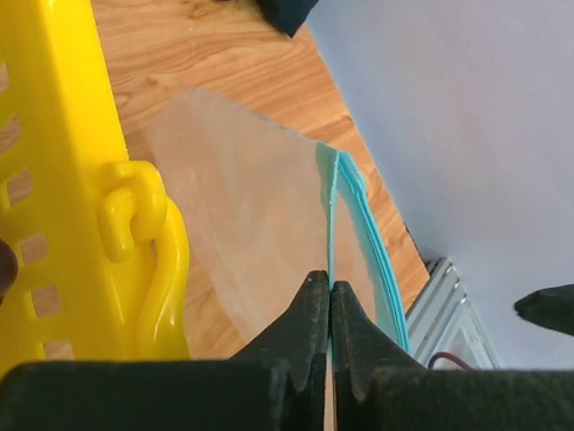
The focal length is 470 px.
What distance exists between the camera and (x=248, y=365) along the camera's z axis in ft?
0.117

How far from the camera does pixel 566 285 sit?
0.466 feet

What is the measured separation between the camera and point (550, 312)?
142 millimetres

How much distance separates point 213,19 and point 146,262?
43.6 cm

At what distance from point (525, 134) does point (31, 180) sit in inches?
22.68

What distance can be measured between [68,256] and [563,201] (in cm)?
61.2

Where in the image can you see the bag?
(241, 214)

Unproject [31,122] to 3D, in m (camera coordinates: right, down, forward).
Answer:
(-0.067, -0.025, 0.130)

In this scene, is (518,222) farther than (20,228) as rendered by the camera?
Yes

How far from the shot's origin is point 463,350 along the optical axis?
679mm

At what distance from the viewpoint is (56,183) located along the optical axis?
12.5 centimetres

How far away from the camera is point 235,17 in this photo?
1.708 feet

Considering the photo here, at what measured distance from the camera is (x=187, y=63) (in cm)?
45.9

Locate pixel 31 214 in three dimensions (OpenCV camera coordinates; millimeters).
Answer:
(-70, 0, 136)

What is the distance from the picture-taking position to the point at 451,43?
574 millimetres

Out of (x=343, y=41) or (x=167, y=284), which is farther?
(x=343, y=41)

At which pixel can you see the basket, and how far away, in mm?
(50, 94), 123 mm

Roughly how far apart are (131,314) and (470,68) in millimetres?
571
